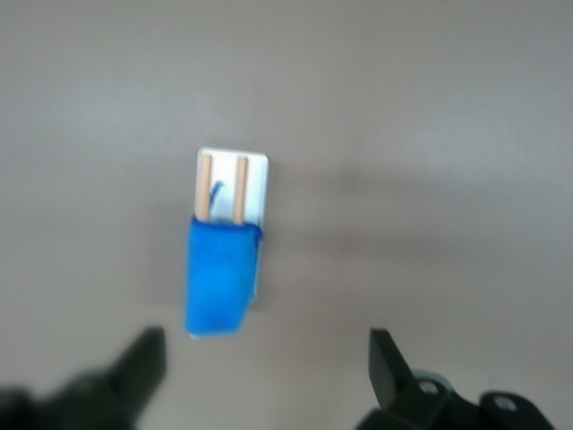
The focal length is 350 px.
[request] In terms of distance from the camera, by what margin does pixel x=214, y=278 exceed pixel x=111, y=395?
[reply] About 13.5 inches.
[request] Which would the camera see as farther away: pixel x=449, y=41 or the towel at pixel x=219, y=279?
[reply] Pixel x=449, y=41.
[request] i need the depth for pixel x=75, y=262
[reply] About 22.3 inches.
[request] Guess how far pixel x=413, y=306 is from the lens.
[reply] About 23.7 inches.
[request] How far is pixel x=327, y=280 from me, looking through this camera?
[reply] About 23.1 inches.
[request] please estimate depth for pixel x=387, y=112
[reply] About 21.2 inches.
